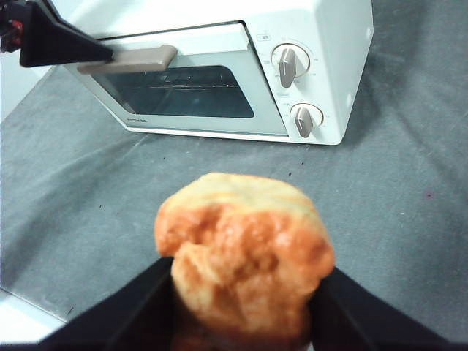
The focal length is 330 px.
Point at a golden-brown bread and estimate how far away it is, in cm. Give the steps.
Pixel: (241, 220)
Edge pixels: (172, 261), (334, 261)
Apparent size = 334 - 172 = 162 px
Actual size ≈ 4.4 cm
Depth = focal length * actual size / apparent size = 330 * 4.4 / 162 = 9.0 cm
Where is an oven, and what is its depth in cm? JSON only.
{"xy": [329, 44], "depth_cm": 29.9}
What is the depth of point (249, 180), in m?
0.107
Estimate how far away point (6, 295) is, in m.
0.479
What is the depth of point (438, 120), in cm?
39.3
